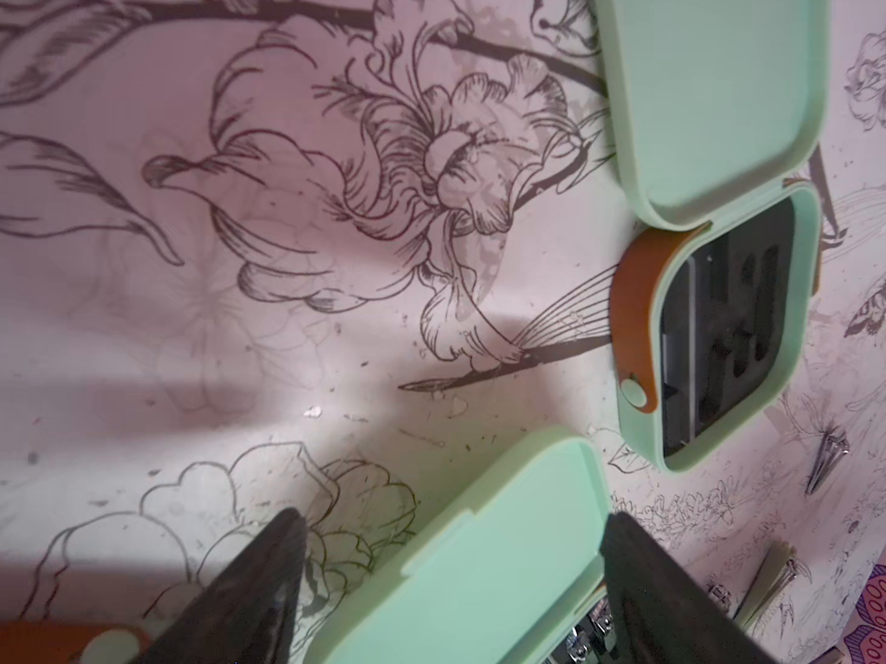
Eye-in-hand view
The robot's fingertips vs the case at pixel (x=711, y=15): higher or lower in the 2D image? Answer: lower
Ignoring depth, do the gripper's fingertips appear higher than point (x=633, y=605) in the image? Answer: yes
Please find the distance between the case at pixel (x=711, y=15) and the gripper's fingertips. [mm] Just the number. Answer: 168
